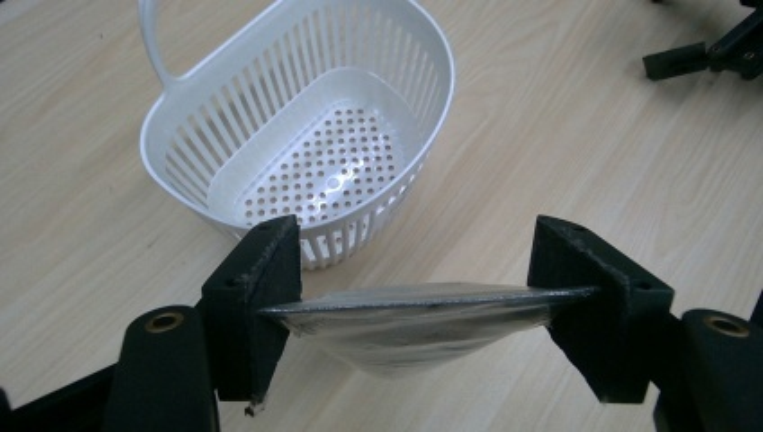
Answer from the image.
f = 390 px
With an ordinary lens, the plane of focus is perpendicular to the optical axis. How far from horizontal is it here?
21°
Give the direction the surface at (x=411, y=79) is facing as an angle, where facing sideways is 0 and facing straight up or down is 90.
4°
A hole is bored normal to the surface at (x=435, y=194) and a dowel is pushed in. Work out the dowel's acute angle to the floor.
90°
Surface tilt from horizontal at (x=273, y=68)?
88°
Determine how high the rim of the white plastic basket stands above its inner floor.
99 mm
